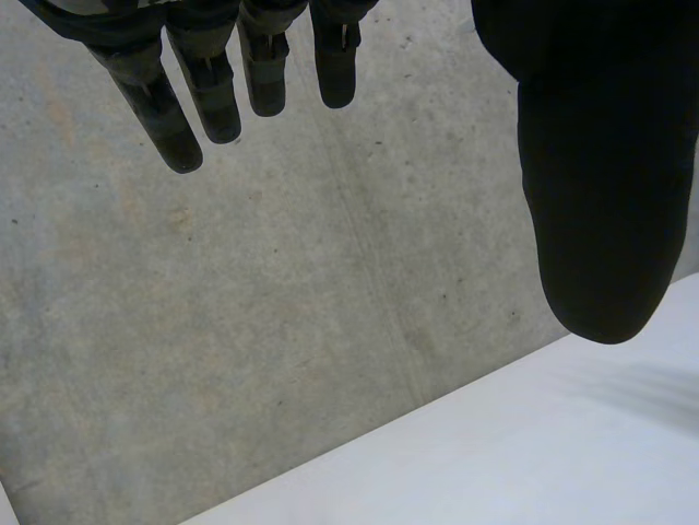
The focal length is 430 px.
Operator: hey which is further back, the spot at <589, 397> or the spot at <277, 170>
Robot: spot at <277, 170>
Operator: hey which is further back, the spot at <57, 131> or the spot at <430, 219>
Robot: spot at <430, 219>
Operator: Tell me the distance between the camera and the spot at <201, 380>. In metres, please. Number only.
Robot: 0.616
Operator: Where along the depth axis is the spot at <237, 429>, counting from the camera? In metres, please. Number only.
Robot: 0.628
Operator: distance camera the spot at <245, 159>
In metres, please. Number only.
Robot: 0.633
